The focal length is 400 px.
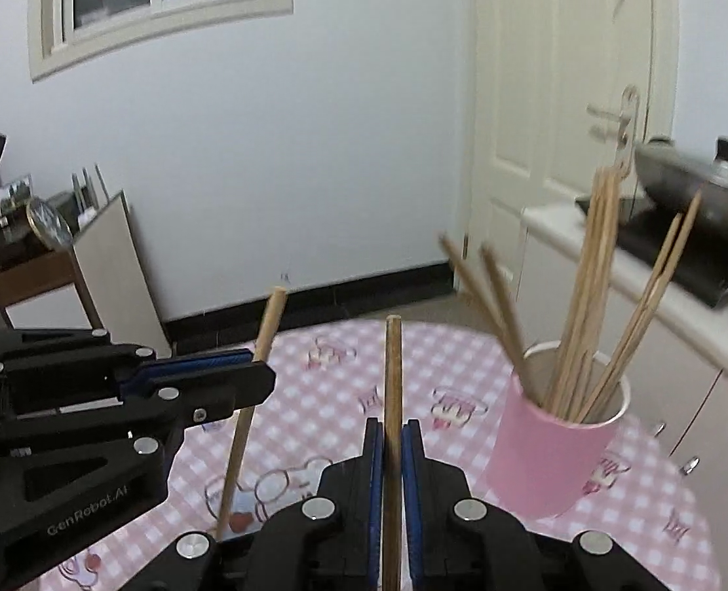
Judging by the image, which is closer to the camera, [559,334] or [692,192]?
[692,192]

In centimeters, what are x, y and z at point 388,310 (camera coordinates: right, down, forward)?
(10.7, 6.6, 179.3)

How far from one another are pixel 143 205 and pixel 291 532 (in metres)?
1.62

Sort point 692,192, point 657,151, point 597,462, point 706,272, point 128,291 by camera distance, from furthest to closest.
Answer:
point 128,291 > point 657,151 > point 692,192 > point 706,272 > point 597,462

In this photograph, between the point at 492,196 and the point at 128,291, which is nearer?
the point at 128,291

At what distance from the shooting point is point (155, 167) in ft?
4.41

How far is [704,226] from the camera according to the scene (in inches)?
15.80

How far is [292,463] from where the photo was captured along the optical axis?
1.031 ft

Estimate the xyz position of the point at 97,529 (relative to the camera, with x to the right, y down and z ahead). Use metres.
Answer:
(-0.065, 0.053, 0.069)

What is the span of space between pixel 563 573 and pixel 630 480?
0.958 feet

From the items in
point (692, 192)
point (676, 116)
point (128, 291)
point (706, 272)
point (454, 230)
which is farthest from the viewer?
point (454, 230)

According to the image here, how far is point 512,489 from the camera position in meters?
0.25

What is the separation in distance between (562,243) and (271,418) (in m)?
0.45

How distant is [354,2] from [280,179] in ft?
2.52

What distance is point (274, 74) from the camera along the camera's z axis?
1317mm

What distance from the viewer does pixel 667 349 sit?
37.0 centimetres

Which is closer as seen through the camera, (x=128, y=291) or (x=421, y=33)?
(x=128, y=291)

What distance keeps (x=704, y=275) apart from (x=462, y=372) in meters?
0.32

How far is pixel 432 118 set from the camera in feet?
5.10

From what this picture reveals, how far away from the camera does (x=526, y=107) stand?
117.9 cm

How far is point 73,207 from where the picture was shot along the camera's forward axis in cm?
111.9

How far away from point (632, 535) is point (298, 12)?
1.65 m

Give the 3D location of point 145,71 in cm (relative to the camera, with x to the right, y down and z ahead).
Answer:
(-80.6, -83.4, 116.0)
